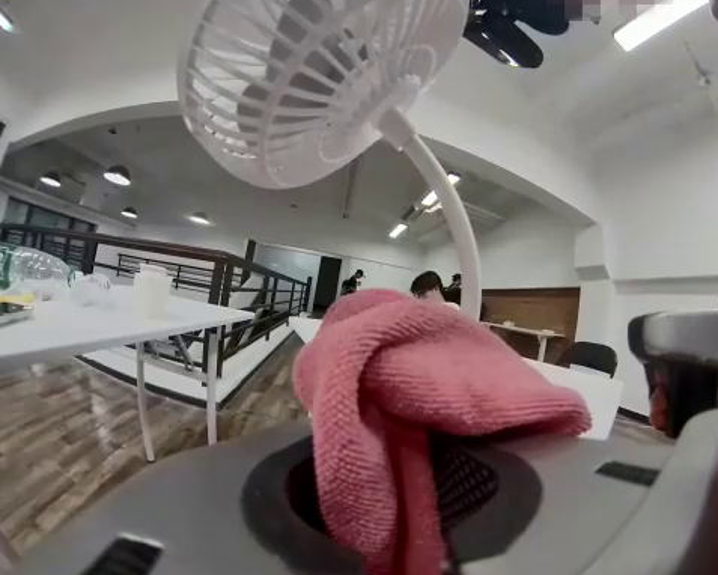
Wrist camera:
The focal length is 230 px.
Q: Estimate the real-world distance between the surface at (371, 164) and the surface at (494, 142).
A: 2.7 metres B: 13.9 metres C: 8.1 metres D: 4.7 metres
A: A
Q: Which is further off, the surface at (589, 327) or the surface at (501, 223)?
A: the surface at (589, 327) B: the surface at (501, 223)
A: B
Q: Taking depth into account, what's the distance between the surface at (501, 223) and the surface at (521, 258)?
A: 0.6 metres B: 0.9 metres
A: B
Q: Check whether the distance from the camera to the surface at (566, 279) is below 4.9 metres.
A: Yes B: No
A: A
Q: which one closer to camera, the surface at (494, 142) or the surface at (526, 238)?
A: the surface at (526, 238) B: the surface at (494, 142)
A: B
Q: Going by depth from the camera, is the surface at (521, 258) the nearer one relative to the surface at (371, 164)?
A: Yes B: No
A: A
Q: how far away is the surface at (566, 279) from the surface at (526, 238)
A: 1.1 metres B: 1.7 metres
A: A
